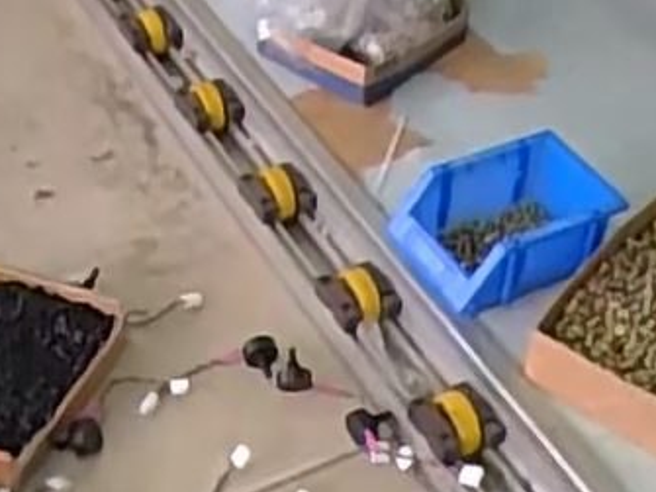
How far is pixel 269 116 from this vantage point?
3.773ft

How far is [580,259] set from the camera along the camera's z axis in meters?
0.947

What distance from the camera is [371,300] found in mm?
1005

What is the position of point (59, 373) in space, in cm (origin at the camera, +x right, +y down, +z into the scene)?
(-20.4, 9.7, 95.7)

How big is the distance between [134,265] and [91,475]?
0.714 ft

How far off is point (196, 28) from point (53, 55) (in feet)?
0.548

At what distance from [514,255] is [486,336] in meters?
0.064

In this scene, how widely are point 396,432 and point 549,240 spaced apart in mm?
186

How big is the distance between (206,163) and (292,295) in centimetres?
20.1

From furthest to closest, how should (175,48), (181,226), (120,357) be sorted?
(175,48) → (181,226) → (120,357)

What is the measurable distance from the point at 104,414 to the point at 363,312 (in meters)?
0.217

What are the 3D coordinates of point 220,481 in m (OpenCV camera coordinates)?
(-0.079, 0.173, 0.928)

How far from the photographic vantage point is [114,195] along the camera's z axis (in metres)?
1.139

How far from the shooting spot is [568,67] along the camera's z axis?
121.1cm

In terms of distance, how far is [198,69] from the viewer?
1.242 metres

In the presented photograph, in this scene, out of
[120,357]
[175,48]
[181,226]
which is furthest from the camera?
[175,48]

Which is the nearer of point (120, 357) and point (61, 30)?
point (120, 357)

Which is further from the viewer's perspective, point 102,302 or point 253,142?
point 253,142

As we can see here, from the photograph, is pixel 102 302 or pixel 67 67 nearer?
pixel 102 302

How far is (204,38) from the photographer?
4.025 feet

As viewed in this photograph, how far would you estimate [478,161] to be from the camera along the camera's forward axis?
0.985 meters

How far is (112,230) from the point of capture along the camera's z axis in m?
1.093

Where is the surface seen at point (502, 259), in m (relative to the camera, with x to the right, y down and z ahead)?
(0.128, 0.010, 0.920)
